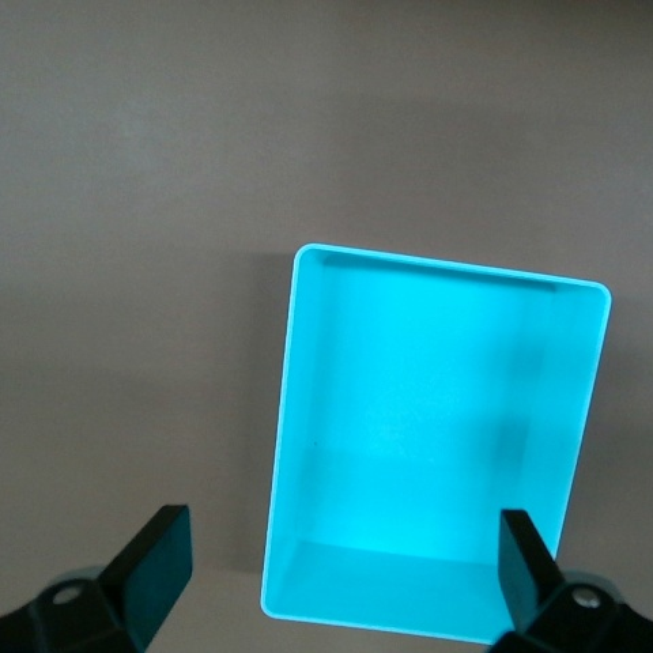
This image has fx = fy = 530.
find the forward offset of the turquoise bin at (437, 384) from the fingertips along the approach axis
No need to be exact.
Roughly 33 centimeters.
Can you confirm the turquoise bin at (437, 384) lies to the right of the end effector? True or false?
True.
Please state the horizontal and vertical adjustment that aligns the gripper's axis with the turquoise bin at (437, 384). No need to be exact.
6 centimeters right / 3 centimeters down.
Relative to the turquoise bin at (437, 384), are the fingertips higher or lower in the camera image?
Lower.
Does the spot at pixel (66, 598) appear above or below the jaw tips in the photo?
Below.
